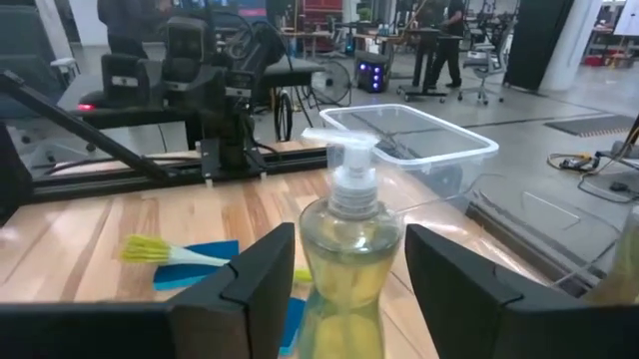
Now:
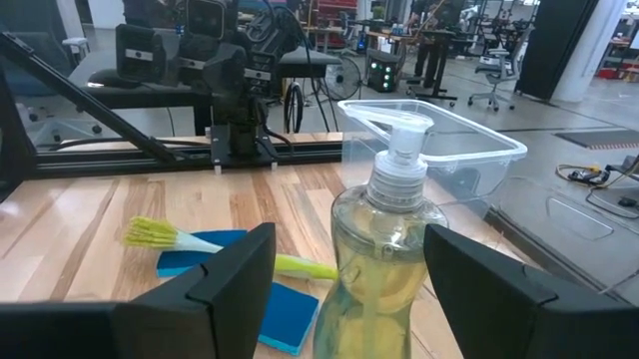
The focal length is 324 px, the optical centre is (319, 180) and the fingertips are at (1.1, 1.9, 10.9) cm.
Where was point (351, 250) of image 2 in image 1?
[319, 257]
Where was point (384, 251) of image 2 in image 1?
[347, 256]
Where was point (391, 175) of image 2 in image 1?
[347, 188]
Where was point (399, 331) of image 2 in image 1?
[372, 326]
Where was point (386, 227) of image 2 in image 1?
[349, 234]
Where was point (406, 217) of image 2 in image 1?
[364, 224]
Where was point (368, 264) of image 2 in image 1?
[336, 269]
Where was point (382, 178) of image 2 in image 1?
[340, 191]
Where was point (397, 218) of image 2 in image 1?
[357, 225]
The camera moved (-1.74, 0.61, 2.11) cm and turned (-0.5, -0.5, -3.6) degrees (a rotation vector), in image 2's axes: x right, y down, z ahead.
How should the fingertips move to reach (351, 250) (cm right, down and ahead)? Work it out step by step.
Same point in image 1: (319, 257)
Lens distortion: small
With the camera's turn undone = (319, 257) rotated by (0.5, 0.5, 3.6) degrees = (317, 254)
Parallax in x = 317 - 351 = -34 px
Pixels from centre = 317 - 319 = -2 px
Depth = (focal length * move right - pixels from centre * move ahead) / parallax = (324 * (-1.74) - (-2) * 2.11) / (-34) = (-563.76 - (-4.22)) / (-34) = -559.54 / (-34) = 16.5 cm
Right of the camera = (x - centre x) * depth / focal length = (351 - 319) * 16.5 / 324 = 1.6 cm
Down from the camera = (y - centre y) * depth / focal length = (250 - 180) * 16.5 / 324 = 3.6 cm
Offset = (right, down, depth) - fingertips = (1.6, 3.6, 16.5) - (1.1, 1.9, 10.9) = (0.5, 1.7, 5.6) cm
Between the fingers? no
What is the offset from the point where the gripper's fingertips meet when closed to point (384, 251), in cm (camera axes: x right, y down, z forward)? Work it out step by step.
Same point in image 1: (347, 256)
Lens distortion: small
With the camera's turn undone = (347, 256) rotated by (0.5, 0.5, 3.6) degrees = (345, 255)
Parallax in x = 345 - 384 = -39 px
Pixels from centre = 345 - 319 = 26 px
Depth = (focal length * move right - pixels from centre * move ahead) / parallax = (324 * (-1.74) - 26 * 2.11) / (-39) = (-563.76 - 54.86) / (-39) = -618.62 / (-39) = 15.9 cm
Right of the camera = (x - centre x) * depth / focal length = (384 - 319) * 15.9 / 324 = 3.2 cm
Down from the camera = (y - centre y) * depth / focal length = (251 - 180) * 15.9 / 324 = 3.5 cm
Offset = (right, down, depth) - fingertips = (3.2, 3.5, 15.9) - (1.1, 1.9, 10.9) = (2.1, 1.6, 5.0) cm
Between the fingers? no
